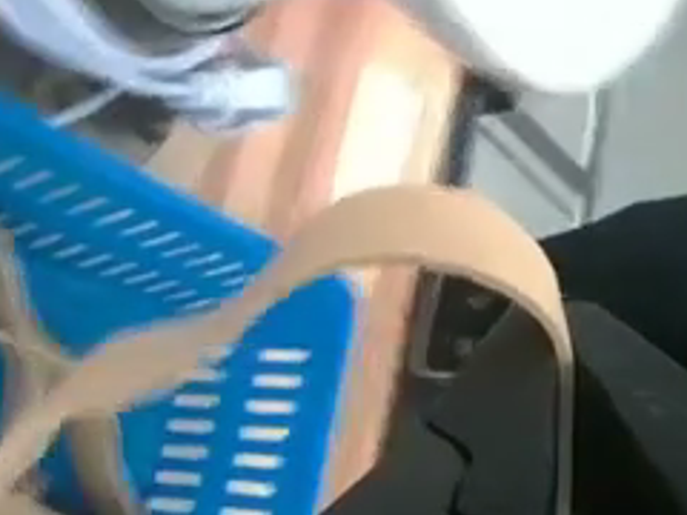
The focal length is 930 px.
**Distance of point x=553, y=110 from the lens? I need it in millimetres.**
2084 millimetres

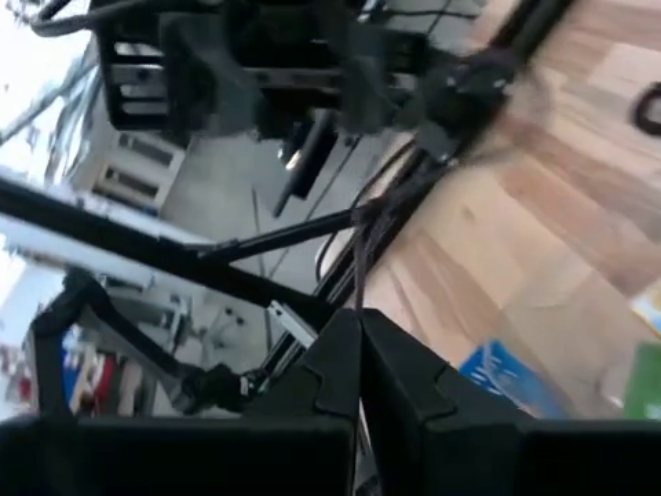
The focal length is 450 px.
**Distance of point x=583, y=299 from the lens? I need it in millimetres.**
385 millimetres

